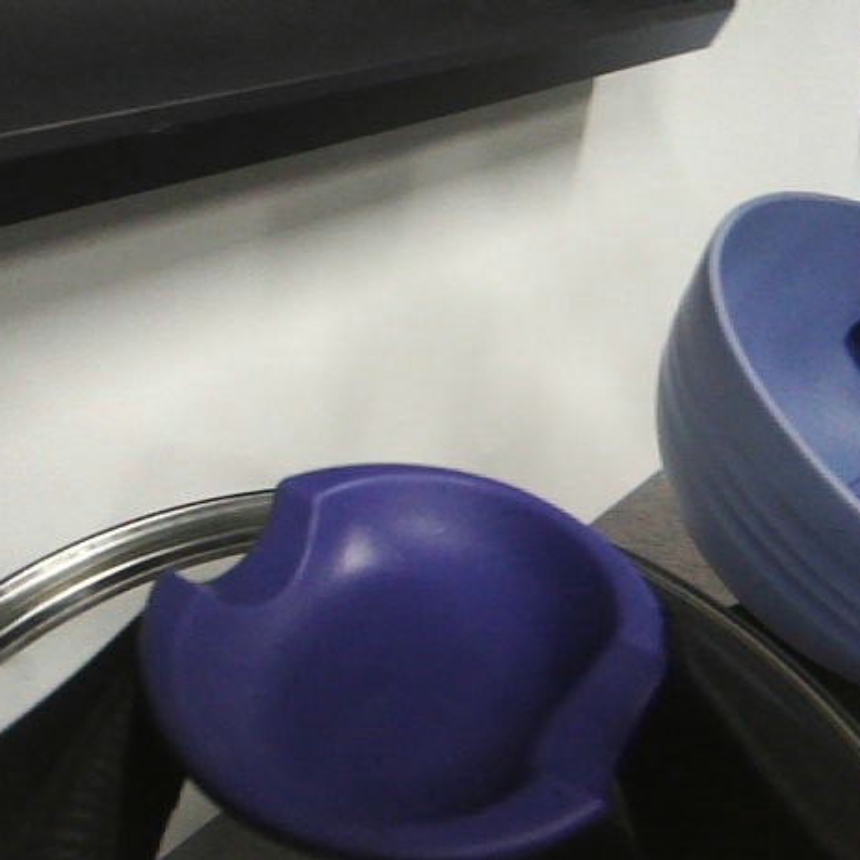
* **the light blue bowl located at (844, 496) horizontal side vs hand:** right
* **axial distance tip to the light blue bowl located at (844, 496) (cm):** 7.3
